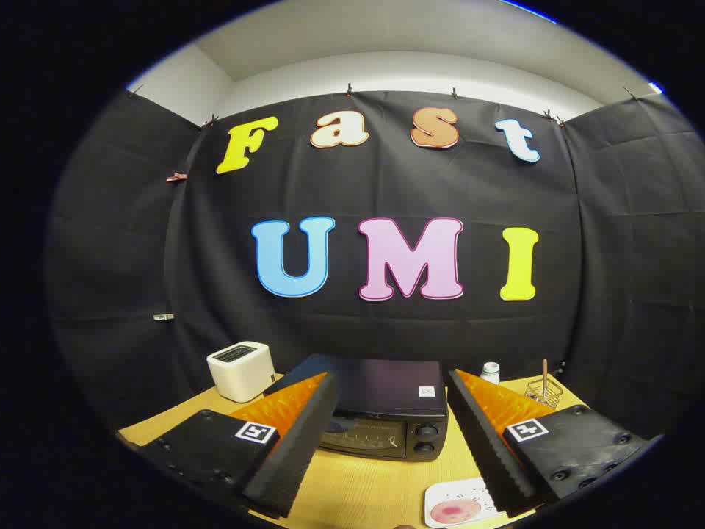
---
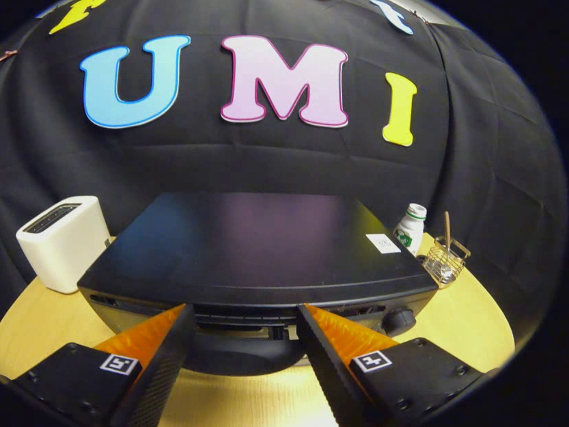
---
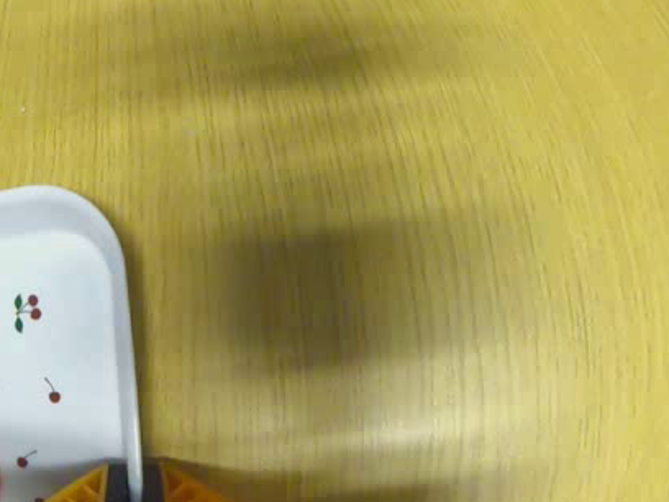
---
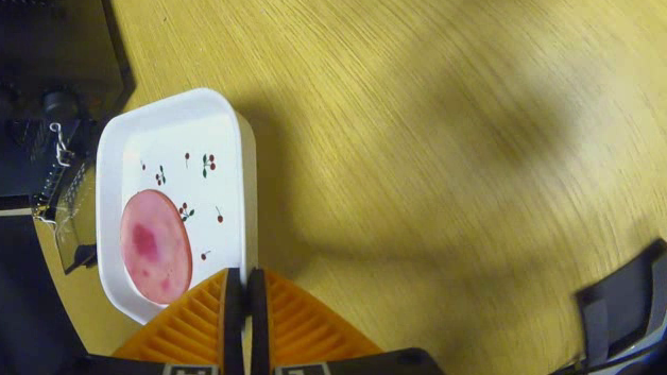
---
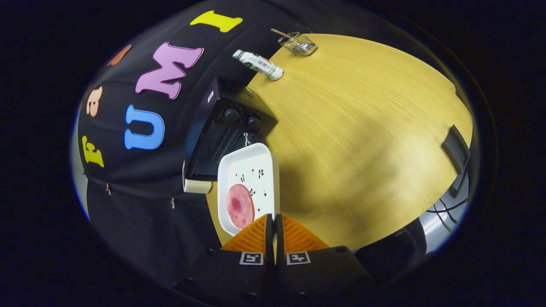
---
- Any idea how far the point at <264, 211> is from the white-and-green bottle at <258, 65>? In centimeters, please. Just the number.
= 46.1
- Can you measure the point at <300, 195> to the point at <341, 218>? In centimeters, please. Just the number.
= 11.0
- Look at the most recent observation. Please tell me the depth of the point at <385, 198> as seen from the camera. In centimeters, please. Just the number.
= 17.4
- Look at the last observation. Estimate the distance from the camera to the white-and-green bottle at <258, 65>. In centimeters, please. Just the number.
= 34.7
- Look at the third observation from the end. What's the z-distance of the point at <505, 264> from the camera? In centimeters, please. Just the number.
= 16.1
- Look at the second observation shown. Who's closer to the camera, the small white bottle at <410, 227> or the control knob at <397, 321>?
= control knob
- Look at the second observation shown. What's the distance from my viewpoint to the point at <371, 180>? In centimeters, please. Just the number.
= 72.9
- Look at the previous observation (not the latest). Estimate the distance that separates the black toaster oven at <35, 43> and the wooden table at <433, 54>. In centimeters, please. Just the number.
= 32.2
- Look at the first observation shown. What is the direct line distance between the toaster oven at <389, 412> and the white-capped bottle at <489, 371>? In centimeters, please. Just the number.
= 27.6
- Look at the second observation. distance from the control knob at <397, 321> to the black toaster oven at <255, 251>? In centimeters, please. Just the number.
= 16.2
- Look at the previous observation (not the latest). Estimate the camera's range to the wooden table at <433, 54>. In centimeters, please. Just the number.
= 15.9
